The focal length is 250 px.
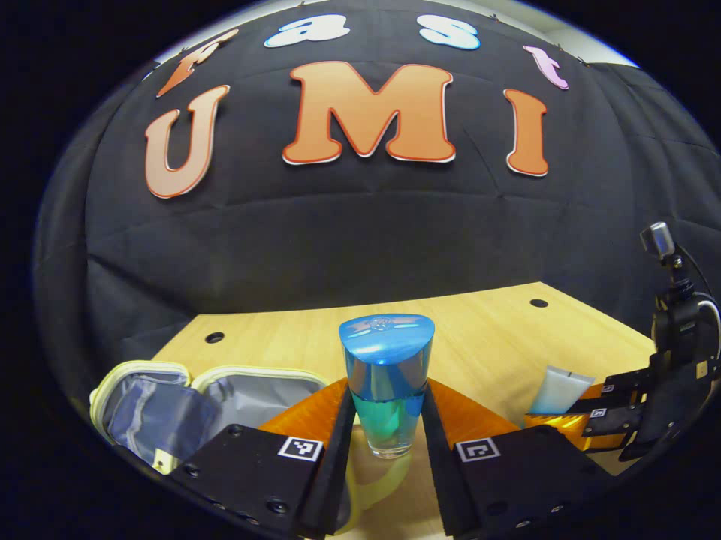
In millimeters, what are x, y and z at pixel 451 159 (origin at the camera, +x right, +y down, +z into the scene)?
(207, -304, 490)

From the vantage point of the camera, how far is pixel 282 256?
1.904 ft

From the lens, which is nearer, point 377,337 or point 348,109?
point 377,337

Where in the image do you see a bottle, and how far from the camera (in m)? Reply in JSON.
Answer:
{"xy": [386, 382], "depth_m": 0.089}

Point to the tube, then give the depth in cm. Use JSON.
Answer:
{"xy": [559, 390], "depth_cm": 15.8}

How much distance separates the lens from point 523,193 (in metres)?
0.526

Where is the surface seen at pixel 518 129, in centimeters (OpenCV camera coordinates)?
(40.6, -44.1, 43.5)

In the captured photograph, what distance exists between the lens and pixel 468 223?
0.574m

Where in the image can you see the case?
(158,409)

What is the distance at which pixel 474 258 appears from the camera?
62.1cm

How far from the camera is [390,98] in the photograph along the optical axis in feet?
1.356

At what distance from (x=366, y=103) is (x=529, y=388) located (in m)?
0.716

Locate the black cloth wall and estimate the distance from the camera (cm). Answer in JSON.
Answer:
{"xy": [360, 225], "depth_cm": 56.0}

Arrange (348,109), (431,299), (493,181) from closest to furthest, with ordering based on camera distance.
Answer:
1. (348,109)
2. (493,181)
3. (431,299)

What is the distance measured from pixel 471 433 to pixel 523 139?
723 mm

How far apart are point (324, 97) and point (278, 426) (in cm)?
61.0

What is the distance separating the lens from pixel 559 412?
5.77 inches

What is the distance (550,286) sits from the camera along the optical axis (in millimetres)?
676

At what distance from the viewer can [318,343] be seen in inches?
19.74

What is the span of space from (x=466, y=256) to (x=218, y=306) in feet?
2.431

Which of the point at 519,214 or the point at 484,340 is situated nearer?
the point at 484,340
